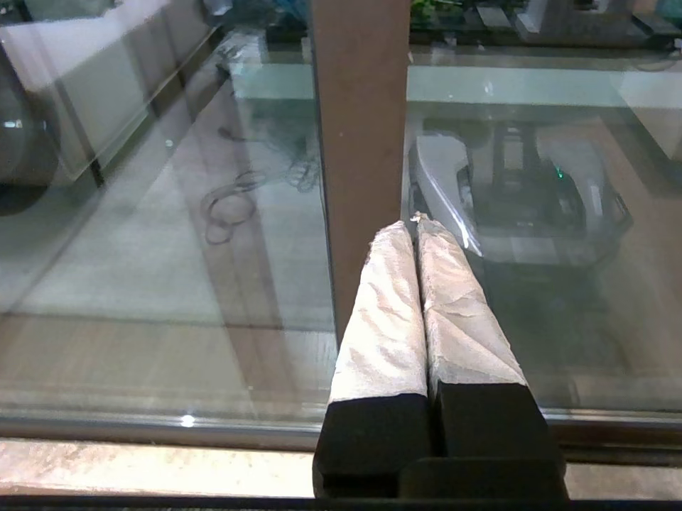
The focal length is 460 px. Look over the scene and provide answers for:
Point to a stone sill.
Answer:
[93,468]

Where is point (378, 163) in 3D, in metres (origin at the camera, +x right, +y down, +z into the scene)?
(0.035, -0.084, 0.422)

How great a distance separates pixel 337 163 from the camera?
0.424 metres

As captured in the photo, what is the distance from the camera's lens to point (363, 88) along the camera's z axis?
36.9 centimetres

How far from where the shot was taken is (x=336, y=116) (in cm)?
38.8

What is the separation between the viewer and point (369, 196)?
1.480ft

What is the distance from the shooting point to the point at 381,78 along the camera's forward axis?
1.186 feet

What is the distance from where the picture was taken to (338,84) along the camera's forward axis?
36.6 centimetres

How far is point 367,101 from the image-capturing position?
0.377 m

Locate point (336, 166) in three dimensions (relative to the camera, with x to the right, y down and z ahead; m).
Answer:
(-0.003, -0.082, 0.427)

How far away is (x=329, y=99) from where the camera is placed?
1.233 feet
